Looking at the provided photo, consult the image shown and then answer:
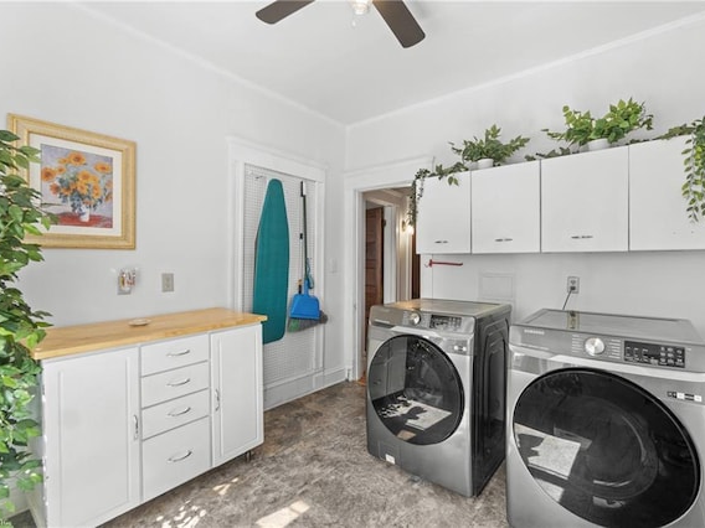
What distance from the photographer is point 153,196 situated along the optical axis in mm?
2375

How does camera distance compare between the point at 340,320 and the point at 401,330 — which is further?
the point at 340,320

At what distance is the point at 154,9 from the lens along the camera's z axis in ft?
6.80

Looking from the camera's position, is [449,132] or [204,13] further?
[449,132]

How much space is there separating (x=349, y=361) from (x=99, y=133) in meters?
2.81

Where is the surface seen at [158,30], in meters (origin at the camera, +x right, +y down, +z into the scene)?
(-1.20, -1.45, 2.26)

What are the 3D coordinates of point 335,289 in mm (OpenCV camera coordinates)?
(-167, 259, 3654)

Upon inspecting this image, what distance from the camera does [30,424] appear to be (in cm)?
131

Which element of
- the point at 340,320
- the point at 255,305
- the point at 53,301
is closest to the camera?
the point at 53,301

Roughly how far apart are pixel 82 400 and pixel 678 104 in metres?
3.53

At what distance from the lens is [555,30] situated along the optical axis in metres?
2.17

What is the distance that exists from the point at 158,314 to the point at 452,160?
252cm

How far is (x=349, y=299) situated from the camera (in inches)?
147

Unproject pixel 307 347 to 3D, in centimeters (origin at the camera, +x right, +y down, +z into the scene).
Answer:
(-42, 79, 340)

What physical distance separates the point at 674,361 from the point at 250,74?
10.0ft

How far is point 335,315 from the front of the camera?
12.0 feet

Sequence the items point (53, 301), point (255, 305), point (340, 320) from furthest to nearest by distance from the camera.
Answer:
point (340, 320), point (255, 305), point (53, 301)

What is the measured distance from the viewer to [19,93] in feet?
6.18

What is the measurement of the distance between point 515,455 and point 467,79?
259 cm

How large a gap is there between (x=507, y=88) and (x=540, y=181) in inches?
38.5

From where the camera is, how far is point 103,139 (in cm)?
215

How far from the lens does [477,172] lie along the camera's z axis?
249 cm
